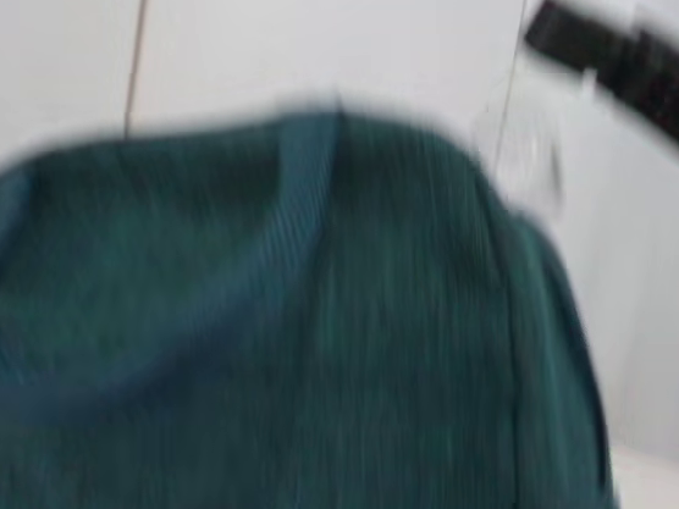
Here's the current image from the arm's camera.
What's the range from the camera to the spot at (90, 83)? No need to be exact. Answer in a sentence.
From the look of it, the spot at (90, 83) is 0.41 m from the camera.
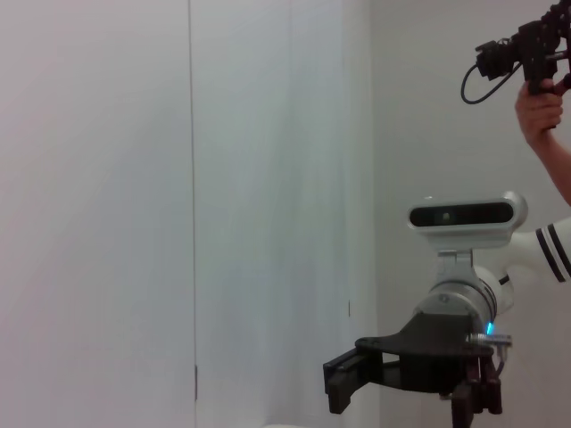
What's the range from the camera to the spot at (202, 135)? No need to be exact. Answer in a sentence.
From the look of it, the spot at (202, 135) is 0.71 m from the camera.
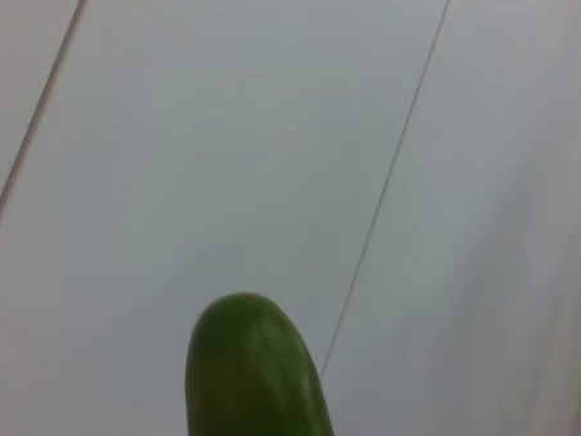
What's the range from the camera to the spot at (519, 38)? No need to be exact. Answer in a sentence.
From the look of it, the spot at (519, 38) is 0.86 m from the camera.
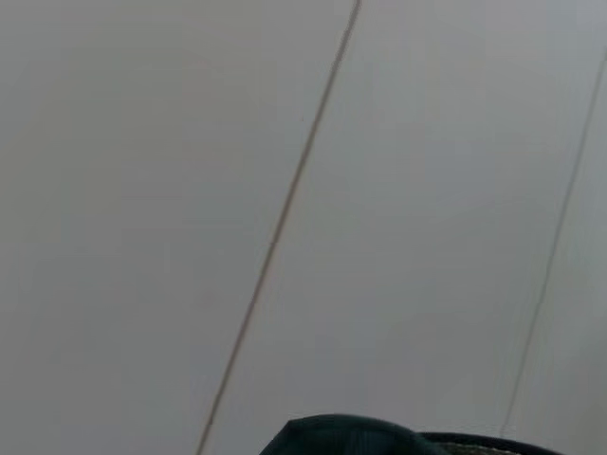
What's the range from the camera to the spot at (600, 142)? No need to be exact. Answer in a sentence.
From the look of it, the spot at (600, 142) is 0.69 m from the camera.
